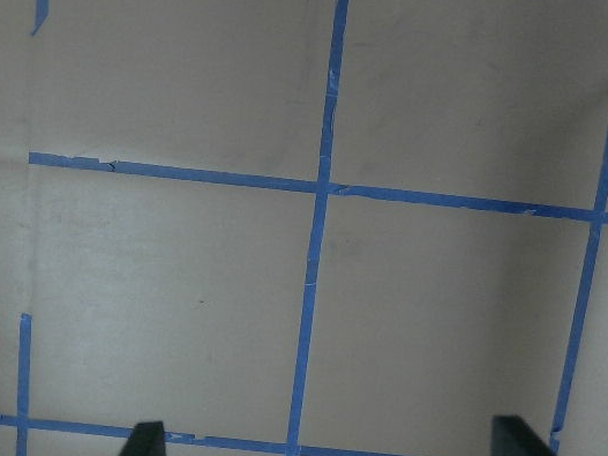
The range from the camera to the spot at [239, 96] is 45 cm.
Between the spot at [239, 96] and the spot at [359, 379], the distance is 27 cm.
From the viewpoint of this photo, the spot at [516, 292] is 47 cm away.
